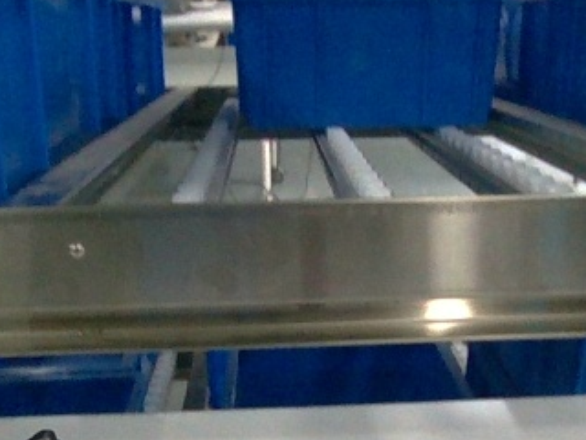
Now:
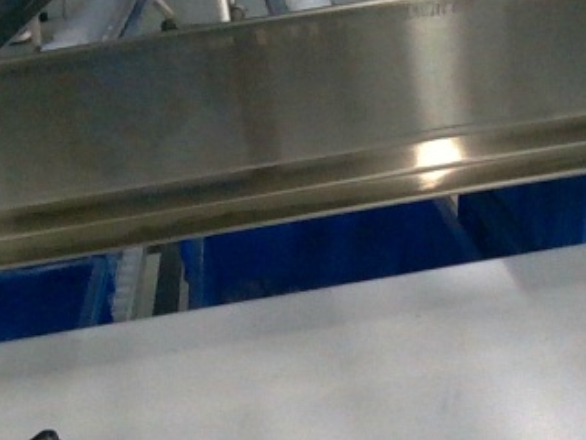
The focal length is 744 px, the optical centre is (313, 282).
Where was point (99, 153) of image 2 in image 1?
[220, 278]
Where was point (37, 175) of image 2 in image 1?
[173, 287]
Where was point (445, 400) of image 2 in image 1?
out of view
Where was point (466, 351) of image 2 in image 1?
out of view
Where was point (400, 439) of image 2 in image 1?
out of view
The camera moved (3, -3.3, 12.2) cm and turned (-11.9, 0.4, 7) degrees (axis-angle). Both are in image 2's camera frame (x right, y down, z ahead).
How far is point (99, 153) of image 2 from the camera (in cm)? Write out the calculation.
Same point in image 1: (220, 278)
Lens distortion: small
Corrected for the turn = (220, 278) rotated by (11.9, -0.4, -7) degrees = (203, 133)
Shift in x = 203 - 99 = 104 px
Pixels from centre = 203 - 313 = -110 px
Depth = (focal length × move right - pixels from centre × move ahead) / shift = (744 × 3 - (-110) × 12.2) / 104 = (2232 - (-1342)) / 104 = 3574 / 104 = 34.4 cm
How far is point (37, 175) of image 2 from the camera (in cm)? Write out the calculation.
Same point in image 1: (173, 287)
Lens distortion: small
Corrected for the turn = (173, 287) rotated by (11.9, -0.4, -7) degrees = (157, 149)
Shift in x = 157 - 37 = 120 px
Pixels from centre = 157 - 313 = -156 px
Depth = (focal length × move right - pixels from centre × move ahead) / shift = (744 × 3 - (-156) × 12.2) / 120 = (2232 - (-1903.2)) / 120 = 4135.2 / 120 = 34.5 cm
